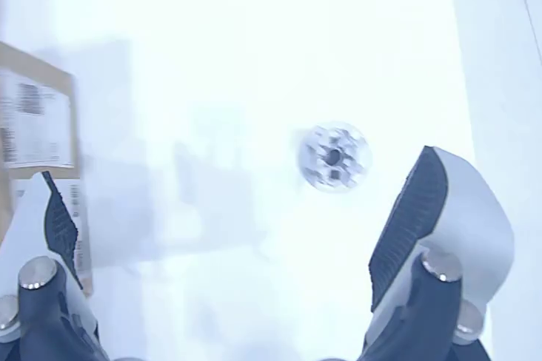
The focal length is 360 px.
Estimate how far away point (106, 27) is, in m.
0.386
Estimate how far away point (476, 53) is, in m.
0.853
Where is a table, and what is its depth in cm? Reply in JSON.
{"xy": [243, 42], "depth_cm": 36.6}
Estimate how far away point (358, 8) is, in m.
0.352
